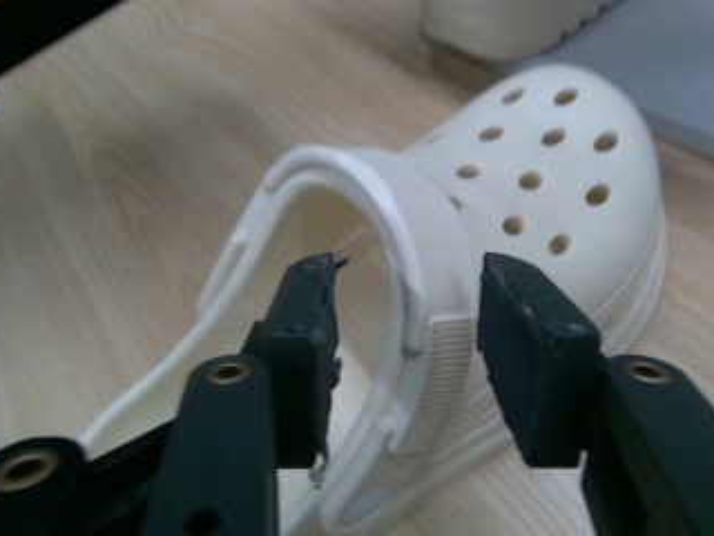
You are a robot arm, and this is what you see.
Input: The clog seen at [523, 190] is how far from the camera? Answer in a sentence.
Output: It's 173 millimetres away.
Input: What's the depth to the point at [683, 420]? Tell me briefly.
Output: 58 millimetres, roughly.
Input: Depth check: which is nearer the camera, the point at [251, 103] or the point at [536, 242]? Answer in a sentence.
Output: Pretty sure it's the point at [536, 242].
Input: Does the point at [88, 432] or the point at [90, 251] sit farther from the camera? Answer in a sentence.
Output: The farther one is the point at [90, 251].
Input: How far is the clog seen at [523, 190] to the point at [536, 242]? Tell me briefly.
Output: approx 23 millimetres
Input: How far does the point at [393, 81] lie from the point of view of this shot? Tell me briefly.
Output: 302 millimetres from the camera.
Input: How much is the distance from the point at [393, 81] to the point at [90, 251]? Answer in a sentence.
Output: It's about 209 millimetres.
